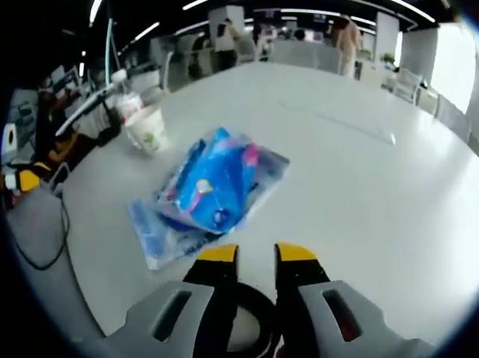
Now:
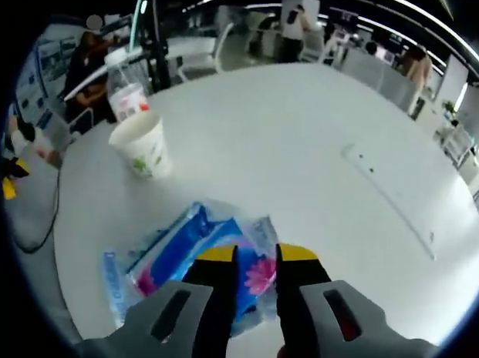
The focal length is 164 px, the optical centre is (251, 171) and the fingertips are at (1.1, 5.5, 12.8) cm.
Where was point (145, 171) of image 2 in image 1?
[153, 144]
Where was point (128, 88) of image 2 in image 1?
[130, 95]
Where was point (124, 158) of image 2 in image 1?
[138, 135]
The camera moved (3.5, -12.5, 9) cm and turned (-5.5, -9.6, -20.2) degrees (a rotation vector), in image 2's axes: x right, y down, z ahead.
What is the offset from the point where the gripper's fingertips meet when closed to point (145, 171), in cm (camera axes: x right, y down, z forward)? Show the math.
Match in image 1: (153, 144)
Lens distortion: too large to triangulate
Depth by eye ~ 17.9 cm
Right of the camera ~ -13.7 cm
Down from the camera ~ 0.0 cm
From the fingertips = (right, down, depth) - fingertips = (-13.7, 0.0, 17.9) - (1.1, 5.5, 12.8) = (-14.8, -5.5, 5.1) cm
Between the fingers? no
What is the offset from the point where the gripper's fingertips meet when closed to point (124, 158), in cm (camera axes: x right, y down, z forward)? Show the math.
Match in image 1: (138, 135)
Lens distortion: large, but it mostly cancels out here
Corrected for the turn = (138, 135) rotated by (5.5, 9.6, 20.2) degrees = (191, 92)
Disparity in x = 191 - 124 = 67 px
Pixels from centre = 191 - 251 = -60 px
Depth = (focal length * move right - pixels from centre * move ahead) / disparity = (164 * 3.5 - (-60) * 9) / 67 = (574 - (-540)) / 67 = 1114 / 67 = 16.6 cm
Right of the camera ~ -16.7 cm
Down from the camera ~ -1.7 cm
From the fingertips = (right, down, depth) - fingertips = (-16.7, -1.7, 16.6) - (1.1, 5.5, 12.8) = (-17.8, -7.2, 3.8) cm
Between the fingers? no
